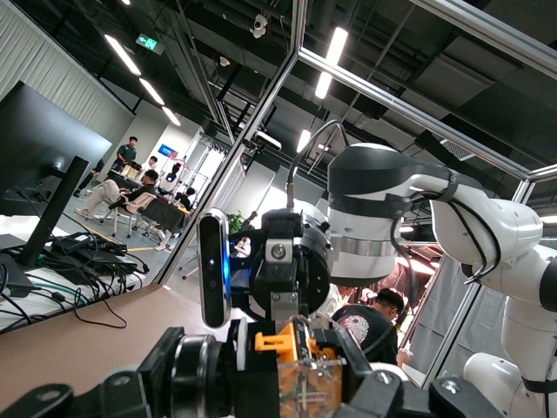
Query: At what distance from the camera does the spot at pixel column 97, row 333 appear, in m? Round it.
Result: 0.78 m
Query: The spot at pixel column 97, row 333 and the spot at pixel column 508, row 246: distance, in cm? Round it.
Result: 85 cm
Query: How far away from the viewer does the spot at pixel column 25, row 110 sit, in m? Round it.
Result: 0.73 m
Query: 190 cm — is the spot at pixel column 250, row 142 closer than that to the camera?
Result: yep
